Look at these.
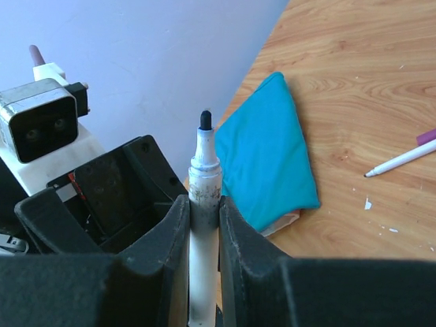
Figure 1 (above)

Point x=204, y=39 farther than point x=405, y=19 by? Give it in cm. About 33.9 centimetres
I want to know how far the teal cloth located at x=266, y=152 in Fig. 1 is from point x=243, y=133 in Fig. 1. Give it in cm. About 9.2 centimetres
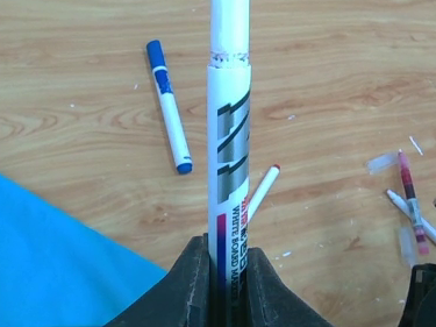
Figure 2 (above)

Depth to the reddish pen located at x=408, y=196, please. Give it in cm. About 47.1 centimetres
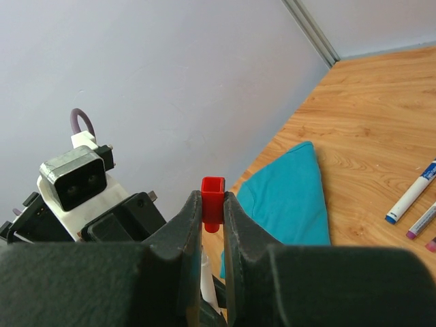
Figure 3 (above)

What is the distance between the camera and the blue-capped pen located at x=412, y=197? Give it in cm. About 37.8 centimetres
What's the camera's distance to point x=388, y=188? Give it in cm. About 42.8 centimetres
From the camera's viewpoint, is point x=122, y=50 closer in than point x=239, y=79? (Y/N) Y
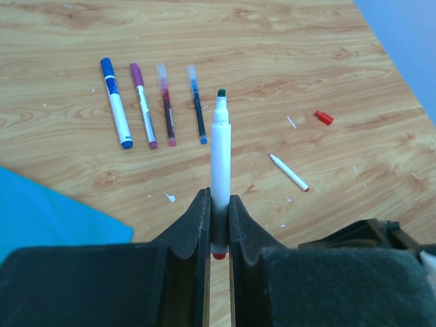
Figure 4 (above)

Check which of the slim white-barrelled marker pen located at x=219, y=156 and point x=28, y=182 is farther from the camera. Point x=28, y=182
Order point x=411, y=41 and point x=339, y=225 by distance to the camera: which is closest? Point x=339, y=225
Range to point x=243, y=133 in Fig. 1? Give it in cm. About 57.6 centimetres
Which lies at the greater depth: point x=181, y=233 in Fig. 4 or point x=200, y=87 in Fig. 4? Point x=200, y=87 in Fig. 4
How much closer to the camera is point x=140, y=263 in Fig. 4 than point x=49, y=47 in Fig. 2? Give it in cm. 41.3 centimetres
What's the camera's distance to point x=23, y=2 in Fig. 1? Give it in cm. About 60.5 centimetres
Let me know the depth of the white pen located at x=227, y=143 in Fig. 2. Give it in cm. About 10.5 centimetres
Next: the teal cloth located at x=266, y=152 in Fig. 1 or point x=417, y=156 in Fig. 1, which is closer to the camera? Point x=417, y=156 in Fig. 1
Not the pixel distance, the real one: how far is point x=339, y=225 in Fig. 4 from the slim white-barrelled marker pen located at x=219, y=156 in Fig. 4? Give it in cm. About 36.6 centimetres
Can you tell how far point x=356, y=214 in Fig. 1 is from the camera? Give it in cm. About 34.9 centimetres
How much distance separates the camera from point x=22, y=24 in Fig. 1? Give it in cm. About 61.3 centimetres
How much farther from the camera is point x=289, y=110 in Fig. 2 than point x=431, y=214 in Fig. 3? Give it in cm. 14.6 centimetres
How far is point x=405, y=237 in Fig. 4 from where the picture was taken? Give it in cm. About 22.8 centimetres
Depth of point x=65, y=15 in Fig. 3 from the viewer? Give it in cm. About 61.9 centimetres
